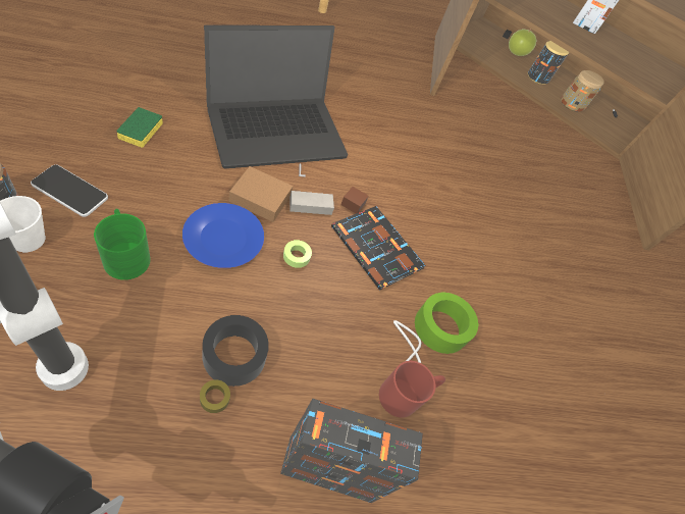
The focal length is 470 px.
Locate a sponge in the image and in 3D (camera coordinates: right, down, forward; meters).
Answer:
(140, 126), at (-0.474, -0.305, 1.073)

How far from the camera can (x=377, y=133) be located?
1294mm

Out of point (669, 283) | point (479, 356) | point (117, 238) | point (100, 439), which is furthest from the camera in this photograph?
point (669, 283)

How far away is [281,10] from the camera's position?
154.1 centimetres

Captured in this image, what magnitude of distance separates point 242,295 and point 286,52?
63.6cm

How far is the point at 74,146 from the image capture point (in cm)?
102.8

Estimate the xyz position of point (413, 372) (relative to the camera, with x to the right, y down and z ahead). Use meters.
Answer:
(0.125, 0.206, 0.862)

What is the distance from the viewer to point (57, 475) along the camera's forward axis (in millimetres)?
427

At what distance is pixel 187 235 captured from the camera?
3.120ft

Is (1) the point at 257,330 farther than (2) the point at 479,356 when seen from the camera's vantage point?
No

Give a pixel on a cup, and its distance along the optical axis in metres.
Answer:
(23,217), 0.865 metres

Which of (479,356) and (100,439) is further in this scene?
(479,356)

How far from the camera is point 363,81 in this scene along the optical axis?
141.6 centimetres

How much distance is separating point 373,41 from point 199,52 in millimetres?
569

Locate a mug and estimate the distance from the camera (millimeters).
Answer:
(411, 386), 893 millimeters

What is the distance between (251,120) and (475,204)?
60.2 centimetres

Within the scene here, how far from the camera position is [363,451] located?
0.604 m

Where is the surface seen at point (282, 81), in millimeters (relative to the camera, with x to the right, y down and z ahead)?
(-155, -454, 1215)

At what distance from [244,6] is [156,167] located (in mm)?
765

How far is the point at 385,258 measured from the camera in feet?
3.423
